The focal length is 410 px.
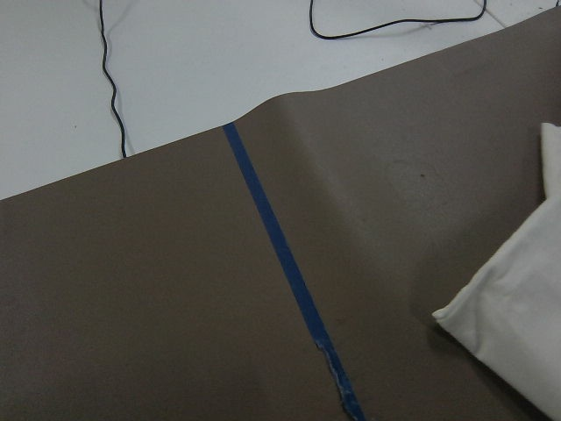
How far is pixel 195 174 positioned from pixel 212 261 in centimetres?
8.0

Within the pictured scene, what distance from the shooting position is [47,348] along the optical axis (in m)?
0.269

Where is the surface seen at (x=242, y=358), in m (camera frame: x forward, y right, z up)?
(0.255, -0.024, -0.091)

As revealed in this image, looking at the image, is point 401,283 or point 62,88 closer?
point 401,283

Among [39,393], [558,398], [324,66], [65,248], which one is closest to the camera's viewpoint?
[558,398]

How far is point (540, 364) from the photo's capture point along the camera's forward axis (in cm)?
23.8

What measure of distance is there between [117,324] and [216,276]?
0.237ft

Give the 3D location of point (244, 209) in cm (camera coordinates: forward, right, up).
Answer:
(31.0, -2.7, 0.3)

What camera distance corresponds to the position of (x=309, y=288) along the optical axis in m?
0.274

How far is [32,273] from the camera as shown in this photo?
0.297m

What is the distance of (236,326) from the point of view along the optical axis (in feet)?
0.871

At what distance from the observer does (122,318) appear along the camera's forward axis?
27.5 cm

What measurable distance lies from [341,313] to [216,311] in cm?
8.3

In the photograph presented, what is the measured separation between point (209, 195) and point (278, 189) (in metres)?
0.054

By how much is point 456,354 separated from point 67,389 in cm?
24.1

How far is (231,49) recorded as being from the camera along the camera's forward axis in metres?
0.565

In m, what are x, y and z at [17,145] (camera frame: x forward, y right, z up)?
(0.501, -0.324, 0.083)

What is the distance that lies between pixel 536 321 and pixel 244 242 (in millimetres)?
195

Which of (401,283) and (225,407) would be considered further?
(401,283)

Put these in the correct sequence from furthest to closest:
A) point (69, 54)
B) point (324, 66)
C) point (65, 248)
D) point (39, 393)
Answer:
point (69, 54)
point (324, 66)
point (65, 248)
point (39, 393)

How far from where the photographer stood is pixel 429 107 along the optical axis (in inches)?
13.67

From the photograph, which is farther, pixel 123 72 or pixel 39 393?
pixel 123 72

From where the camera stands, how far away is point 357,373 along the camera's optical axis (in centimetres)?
24.5
